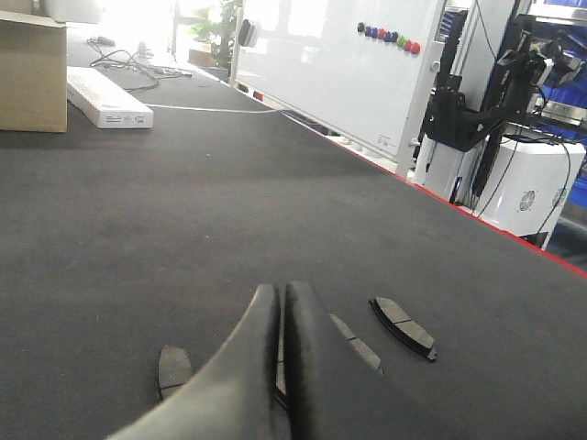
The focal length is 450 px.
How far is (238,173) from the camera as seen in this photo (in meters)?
1.016

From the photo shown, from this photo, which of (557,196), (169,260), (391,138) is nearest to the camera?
(169,260)

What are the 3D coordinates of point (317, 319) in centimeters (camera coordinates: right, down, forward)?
(0.8, 2.7, 10.4)

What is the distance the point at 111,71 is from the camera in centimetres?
191.8

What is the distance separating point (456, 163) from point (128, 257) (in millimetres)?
1325

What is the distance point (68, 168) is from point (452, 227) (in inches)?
30.34

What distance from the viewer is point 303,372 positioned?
83 millimetres

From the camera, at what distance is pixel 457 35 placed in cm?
143.9

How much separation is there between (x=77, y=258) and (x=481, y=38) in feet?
4.489

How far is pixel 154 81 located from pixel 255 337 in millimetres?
1926

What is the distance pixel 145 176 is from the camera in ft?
2.973

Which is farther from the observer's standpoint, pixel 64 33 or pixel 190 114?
pixel 190 114

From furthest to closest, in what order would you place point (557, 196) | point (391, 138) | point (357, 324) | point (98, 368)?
point (557, 196) → point (391, 138) → point (357, 324) → point (98, 368)

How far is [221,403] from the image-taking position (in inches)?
2.82

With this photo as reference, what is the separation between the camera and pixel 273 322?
0.104m

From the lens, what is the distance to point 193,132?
1.257 metres

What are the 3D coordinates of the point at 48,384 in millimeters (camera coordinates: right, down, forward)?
(-211, 166, 413)

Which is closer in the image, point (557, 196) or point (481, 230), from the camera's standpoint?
point (481, 230)

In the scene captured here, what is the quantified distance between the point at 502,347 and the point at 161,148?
81.5cm

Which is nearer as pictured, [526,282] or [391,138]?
[526,282]

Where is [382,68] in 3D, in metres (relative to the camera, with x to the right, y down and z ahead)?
(0.289, -0.382, 1.314)

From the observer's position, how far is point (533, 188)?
2146 millimetres

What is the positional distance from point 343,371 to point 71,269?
0.567m
